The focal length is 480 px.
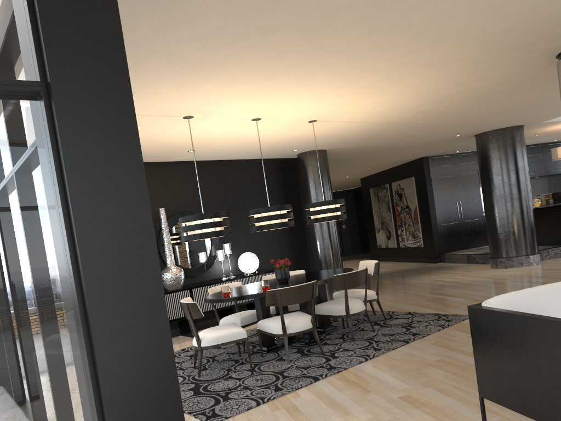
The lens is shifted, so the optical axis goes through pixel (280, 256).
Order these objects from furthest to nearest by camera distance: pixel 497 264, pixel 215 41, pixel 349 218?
pixel 349 218 > pixel 497 264 > pixel 215 41

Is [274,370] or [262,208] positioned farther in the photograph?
[262,208]

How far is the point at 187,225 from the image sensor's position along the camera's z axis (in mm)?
5023

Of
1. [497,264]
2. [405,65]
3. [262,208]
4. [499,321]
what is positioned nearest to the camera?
[499,321]

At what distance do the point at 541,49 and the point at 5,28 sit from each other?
4671mm

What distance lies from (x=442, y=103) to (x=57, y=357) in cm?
598

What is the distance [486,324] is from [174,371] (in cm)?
186

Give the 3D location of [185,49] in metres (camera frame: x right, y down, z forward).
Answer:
(-0.67, -1.46, 3.40)

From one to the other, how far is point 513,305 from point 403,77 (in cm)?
295

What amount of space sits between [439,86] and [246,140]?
2686 mm

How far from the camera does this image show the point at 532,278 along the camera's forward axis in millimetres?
8060

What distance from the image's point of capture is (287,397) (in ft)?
13.2

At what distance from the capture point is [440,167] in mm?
12378

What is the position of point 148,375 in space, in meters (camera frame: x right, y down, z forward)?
(-0.52, 0.47, 1.92)

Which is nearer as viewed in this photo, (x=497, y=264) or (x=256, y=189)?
(x=256, y=189)

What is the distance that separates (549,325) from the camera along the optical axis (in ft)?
7.84

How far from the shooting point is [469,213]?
1262cm

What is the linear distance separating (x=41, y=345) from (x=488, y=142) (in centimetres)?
958

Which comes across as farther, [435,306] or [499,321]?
[435,306]

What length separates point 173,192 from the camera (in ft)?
25.1

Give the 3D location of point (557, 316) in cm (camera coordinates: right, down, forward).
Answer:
(166, 35, 290)

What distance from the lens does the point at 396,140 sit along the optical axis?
29.4 ft

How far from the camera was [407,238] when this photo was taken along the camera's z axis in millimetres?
13507
